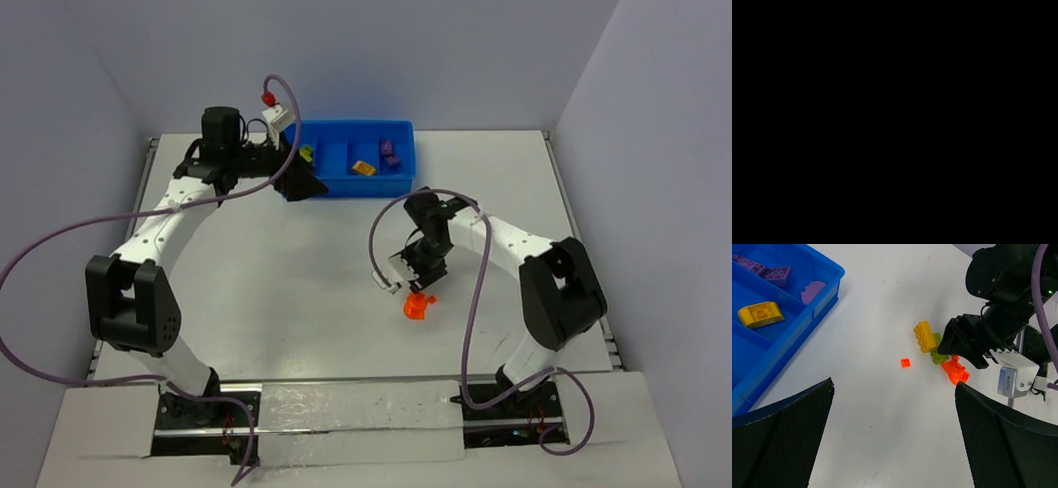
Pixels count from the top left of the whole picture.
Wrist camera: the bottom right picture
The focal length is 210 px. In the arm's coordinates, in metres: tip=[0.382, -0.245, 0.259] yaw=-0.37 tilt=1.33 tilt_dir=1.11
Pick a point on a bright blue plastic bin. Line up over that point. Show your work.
Bright blue plastic bin: at (834, 280)
Where the gripper would land: (850, 426)
Offset right in the picture: about -0.062 m
Offset up in the picture: about 0.224 m
Picture right, in the arm's axes = (cos(yaw), sin(yaw)) = (cos(-0.37), sin(-0.37)) = (0.932, -0.362)
Picture up, in the arm's axes = (-sin(yaw), cos(yaw)) = (0.362, 0.932)
Move = offset right * picture right + offset up * picture up = -0.062 * (0.932, -0.362) + 0.224 * (0.362, 0.932) = (0.023, 0.231) m
Goal = tip + move = (0.382, -0.245) + (0.023, 0.231) = (0.405, -0.014) m
Length of the move = sqrt(0.023^2 + 0.231^2) = 0.232 m
Lined up already (within 0.02 m)? 0.232 >= 0.02, so no
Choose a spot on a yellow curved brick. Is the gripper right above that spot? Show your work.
Yellow curved brick: at (760, 314)
Where the gripper would land: (850, 426)
Offset right in the picture: about -0.174 m
Offset up in the picture: about 0.171 m
Picture right, in the arm's axes = (cos(yaw), sin(yaw)) = (cos(-0.37), sin(-0.37)) = (0.932, -0.362)
Picture up, in the arm's axes = (-sin(yaw), cos(yaw)) = (0.362, 0.932)
Move = offset right * picture right + offset up * picture up = -0.174 * (0.932, -0.362) + 0.171 * (0.362, 0.932) = (-0.100, 0.222) m
Goal = tip + move = (0.382, -0.245) + (-0.100, 0.222) = (0.282, -0.023) m
Length of the move = sqrt((-0.100)^2 + 0.222^2) = 0.243 m
Lined up (within 0.02 m)? 0.243 >= 0.02, so no
